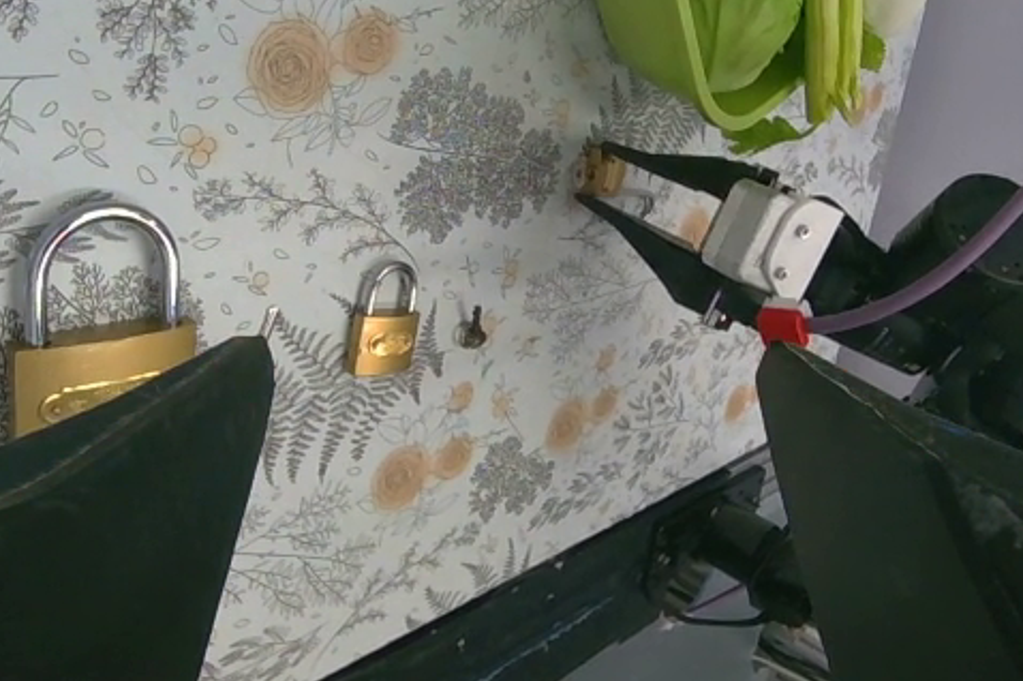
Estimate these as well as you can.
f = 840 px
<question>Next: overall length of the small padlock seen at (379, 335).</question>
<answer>Approx. 5.9 cm.</answer>
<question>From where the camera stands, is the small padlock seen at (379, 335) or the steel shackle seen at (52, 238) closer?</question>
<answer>The steel shackle.</answer>
